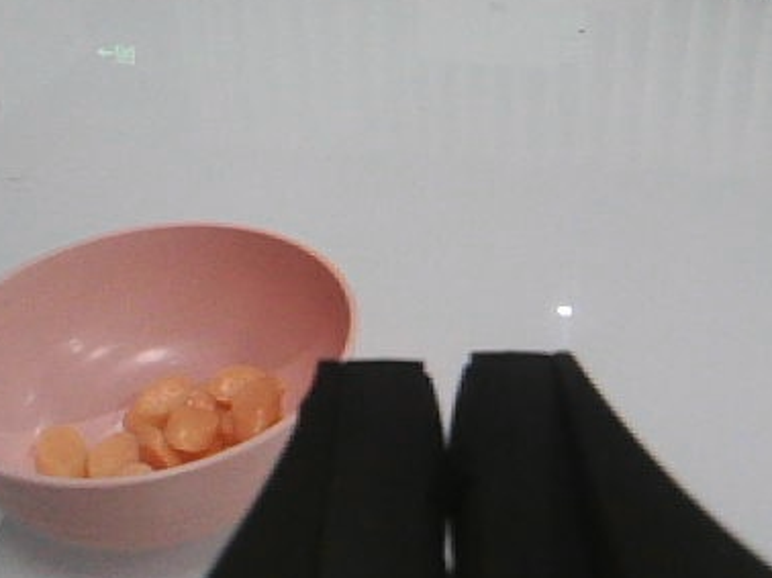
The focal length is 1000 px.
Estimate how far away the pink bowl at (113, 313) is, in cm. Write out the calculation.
Physical span ≈ 12.9 cm
Opposite edges: (29, 525), (217, 226)
Span in the image = √((217 − 29)² + (525 − 226)²) = 353 px
Depth = focal length × physical span / span in the image = 1000 × 12.9 / 353 = 36.5 cm
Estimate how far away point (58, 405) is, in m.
0.361
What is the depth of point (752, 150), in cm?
56.3
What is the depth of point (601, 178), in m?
0.535
